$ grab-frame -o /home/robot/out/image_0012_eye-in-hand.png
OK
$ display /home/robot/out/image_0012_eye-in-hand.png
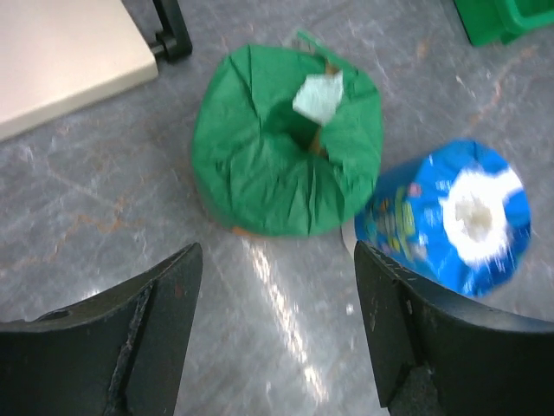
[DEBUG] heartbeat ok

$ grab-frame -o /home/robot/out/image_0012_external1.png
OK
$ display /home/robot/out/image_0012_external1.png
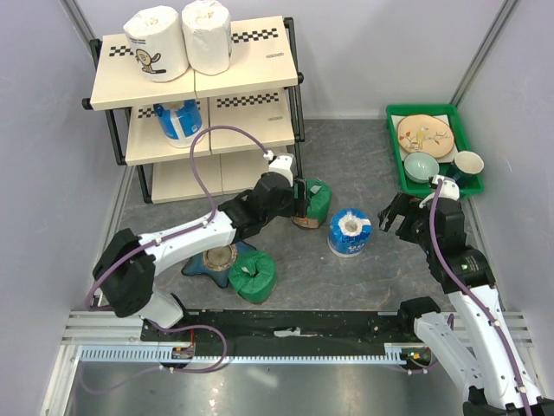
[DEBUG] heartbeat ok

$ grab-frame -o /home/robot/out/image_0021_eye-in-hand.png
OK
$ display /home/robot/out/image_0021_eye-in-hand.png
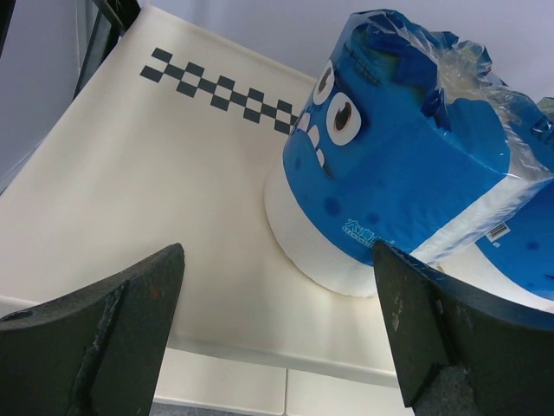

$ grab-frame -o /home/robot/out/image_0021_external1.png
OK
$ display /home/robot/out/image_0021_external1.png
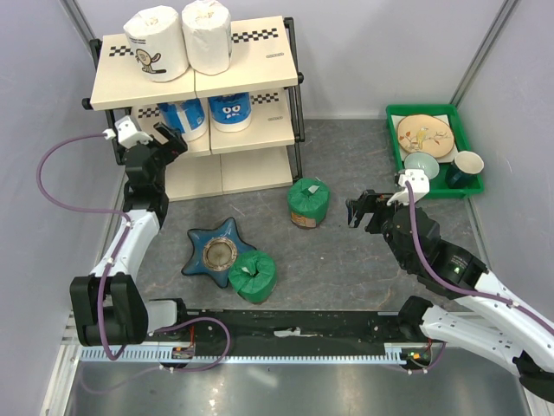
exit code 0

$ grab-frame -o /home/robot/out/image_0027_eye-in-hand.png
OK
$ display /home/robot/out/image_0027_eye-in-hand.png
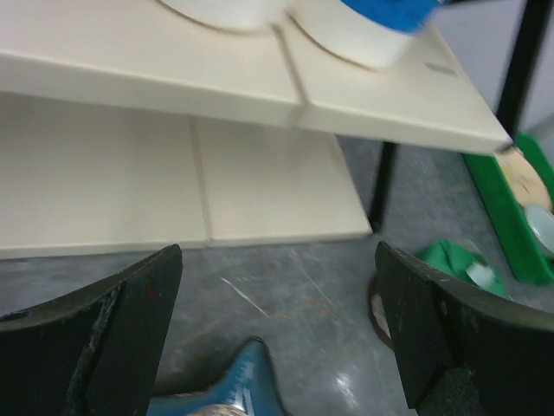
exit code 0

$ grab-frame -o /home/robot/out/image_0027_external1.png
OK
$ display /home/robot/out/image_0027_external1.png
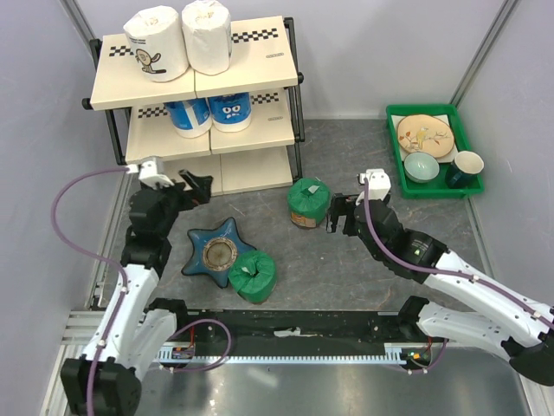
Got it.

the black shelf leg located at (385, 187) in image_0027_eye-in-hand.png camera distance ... 18.8 in.
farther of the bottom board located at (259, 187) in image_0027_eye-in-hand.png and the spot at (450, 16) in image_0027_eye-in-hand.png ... The spot at (450, 16) in image_0027_eye-in-hand.png.
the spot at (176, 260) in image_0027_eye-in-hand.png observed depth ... 5.6 in.
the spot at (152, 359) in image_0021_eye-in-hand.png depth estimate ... 4.5 in.
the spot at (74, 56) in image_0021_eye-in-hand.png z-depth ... 18.2 in.
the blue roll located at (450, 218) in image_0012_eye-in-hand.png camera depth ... 9.0 in.
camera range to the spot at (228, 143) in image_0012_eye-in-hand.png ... 7.1 in.
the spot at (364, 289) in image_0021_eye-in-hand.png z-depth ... 7.2 in.
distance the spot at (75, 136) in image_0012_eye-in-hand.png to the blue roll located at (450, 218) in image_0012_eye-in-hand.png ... 11.2 in.
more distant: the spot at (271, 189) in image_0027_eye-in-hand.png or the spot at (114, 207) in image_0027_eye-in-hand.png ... The spot at (271, 189) in image_0027_eye-in-hand.png.
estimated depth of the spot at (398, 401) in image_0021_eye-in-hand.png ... 15.4 in.
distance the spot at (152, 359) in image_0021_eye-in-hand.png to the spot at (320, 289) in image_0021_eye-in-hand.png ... 3.8 in.
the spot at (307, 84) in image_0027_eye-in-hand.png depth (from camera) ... 8.4 in.
